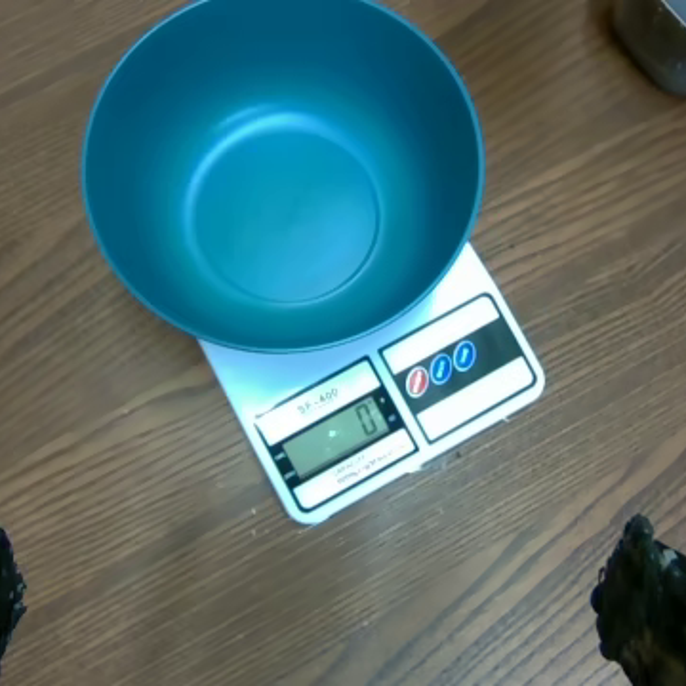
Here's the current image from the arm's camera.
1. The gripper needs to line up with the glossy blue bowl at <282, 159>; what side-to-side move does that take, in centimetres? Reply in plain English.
Measured sideways from the fingers, the position of the glossy blue bowl at <282, 159> is 2.0 centimetres left.
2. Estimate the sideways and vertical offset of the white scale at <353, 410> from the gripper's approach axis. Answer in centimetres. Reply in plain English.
In the gripper's own frame, pointing the fingers straight at the white scale at <353, 410> calls for a shift of 1.7 centimetres right and 9.8 centimetres down.
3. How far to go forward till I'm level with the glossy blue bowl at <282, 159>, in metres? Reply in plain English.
The gripper's remaining advance to be level with the glossy blue bowl at <282, 159> is 0.268 metres.
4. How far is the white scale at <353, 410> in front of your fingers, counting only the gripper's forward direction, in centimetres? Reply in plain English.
The white scale at <353, 410> lies ahead of the gripper tips, along the gripper axis, by 20.0 centimetres.
